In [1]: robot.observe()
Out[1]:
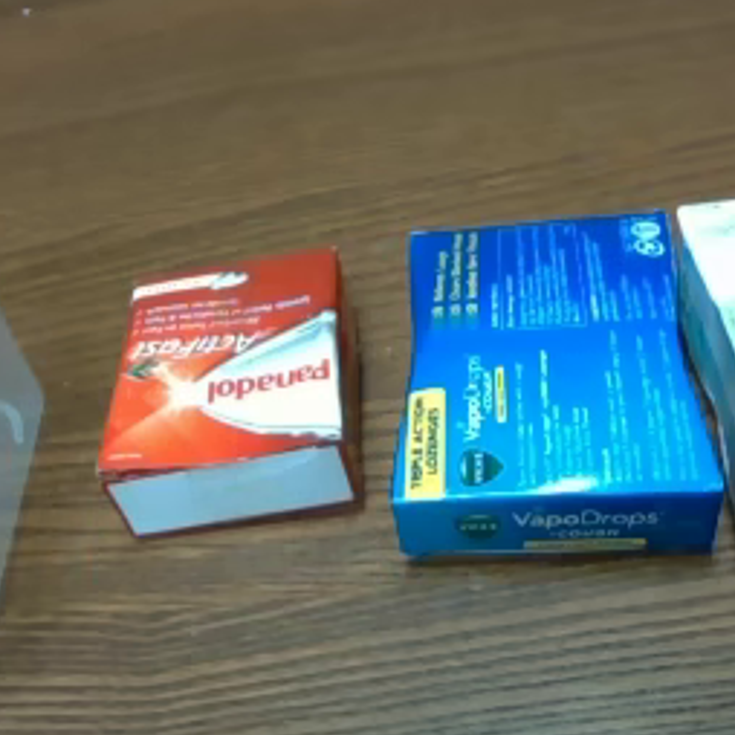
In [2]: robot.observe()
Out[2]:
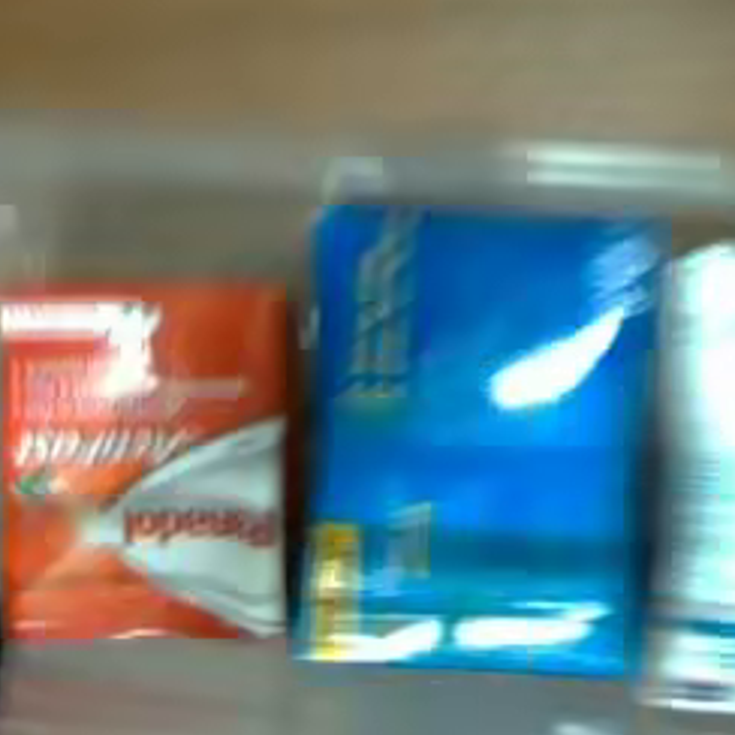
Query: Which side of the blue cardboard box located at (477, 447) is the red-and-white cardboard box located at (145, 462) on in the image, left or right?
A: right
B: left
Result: B
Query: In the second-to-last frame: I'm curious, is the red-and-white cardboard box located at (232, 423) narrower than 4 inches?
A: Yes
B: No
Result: A
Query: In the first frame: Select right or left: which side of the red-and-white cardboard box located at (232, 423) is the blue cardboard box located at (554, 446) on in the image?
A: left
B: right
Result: B
